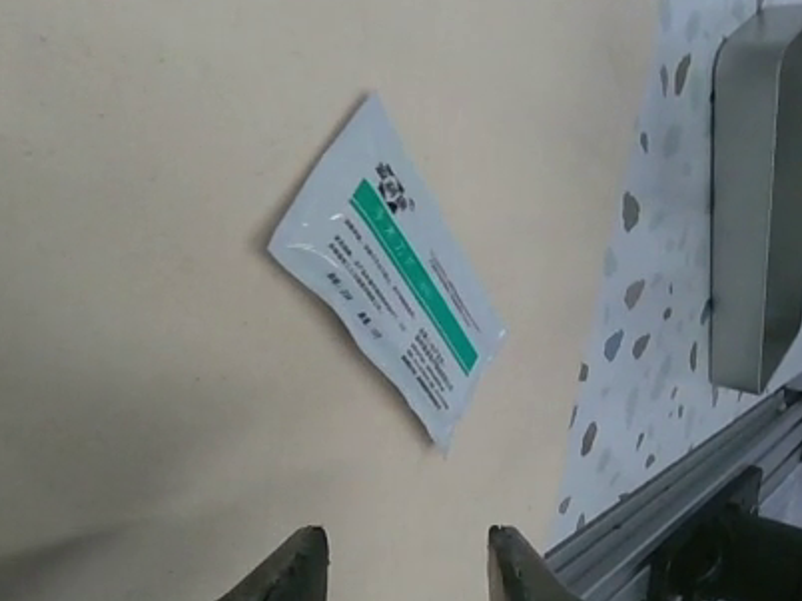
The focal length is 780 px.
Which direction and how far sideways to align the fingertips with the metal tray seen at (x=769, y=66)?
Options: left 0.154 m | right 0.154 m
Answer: right 0.154 m
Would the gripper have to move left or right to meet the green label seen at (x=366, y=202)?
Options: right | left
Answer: left
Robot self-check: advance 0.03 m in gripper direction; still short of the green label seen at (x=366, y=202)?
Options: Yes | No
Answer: Yes
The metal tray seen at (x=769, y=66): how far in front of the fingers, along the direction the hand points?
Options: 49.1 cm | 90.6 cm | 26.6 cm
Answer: 26.6 cm
